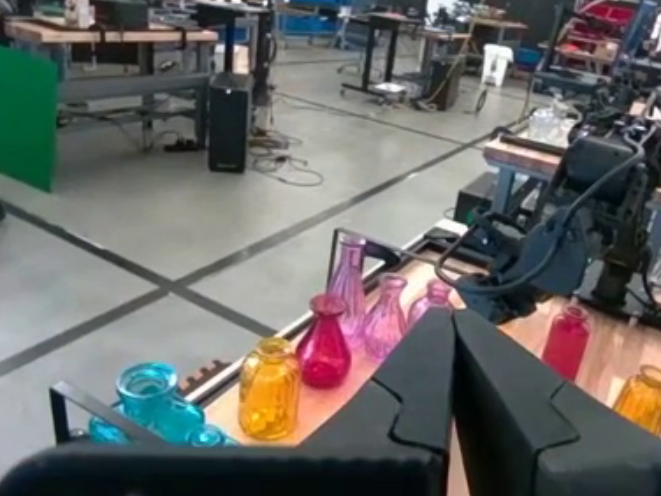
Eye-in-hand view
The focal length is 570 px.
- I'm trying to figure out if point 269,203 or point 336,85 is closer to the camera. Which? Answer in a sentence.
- Pretty sure it's point 269,203.
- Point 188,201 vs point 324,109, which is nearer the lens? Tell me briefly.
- Looks like point 188,201.
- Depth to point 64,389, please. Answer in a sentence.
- Point 64,389 sits about 0.45 m away.
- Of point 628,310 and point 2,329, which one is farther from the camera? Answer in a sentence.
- Point 2,329 is more distant.
